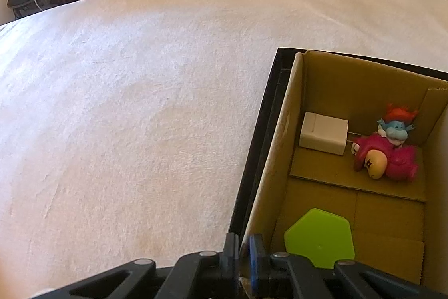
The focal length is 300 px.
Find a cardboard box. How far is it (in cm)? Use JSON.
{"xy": [349, 78], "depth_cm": 25.4}
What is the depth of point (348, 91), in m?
0.265
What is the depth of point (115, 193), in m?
0.309
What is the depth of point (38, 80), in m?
0.464
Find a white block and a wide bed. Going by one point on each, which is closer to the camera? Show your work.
White block: at (323, 133), depth ≈ 28.5 cm
Wide bed: at (109, 94), depth ≈ 40.0 cm
Comparison: 28.5 < 40.0
Closer: white block
